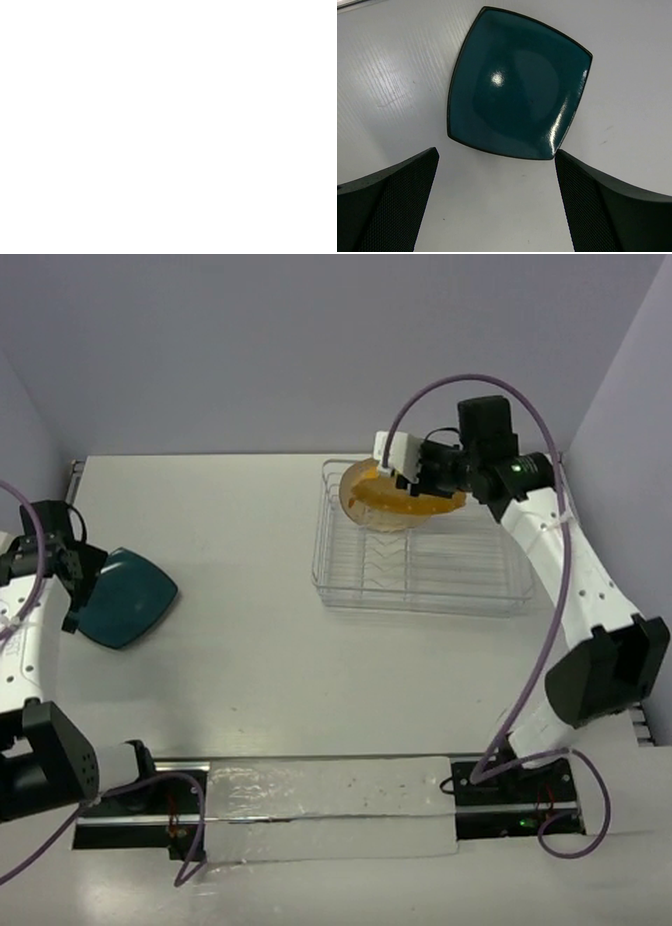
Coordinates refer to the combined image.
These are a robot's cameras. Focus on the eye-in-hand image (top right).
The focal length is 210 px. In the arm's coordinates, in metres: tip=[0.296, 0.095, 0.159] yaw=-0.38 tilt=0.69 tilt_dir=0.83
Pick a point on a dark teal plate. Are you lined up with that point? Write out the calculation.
Dark teal plate: at (517, 84)
Where the gripper would land if it went straight down: (471, 117)
Error right in the image ≈ 0.063 m
Error up in the image ≈ 0.042 m
Image right, in the arm's axes = (cos(yaw), sin(yaw)) = (cos(-0.38), sin(-0.38)) = (0.929, -0.371)
Image up, in the arm's axes = (-sin(yaw), cos(yaw)) = (0.371, 0.929)
Move = error right × image right + error up × image up = 0.063 × (0.929, -0.371) + 0.042 × (0.371, 0.929) = (0.074, 0.016) m
New position = tip + move = (0.296, 0.095) + (0.074, 0.016) = (0.370, 0.111) m
Distance to move = √(0.074² + 0.016²) = 0.076 m
Lined up (within 0.02 m)? 0.076 ≥ 0.02, so no
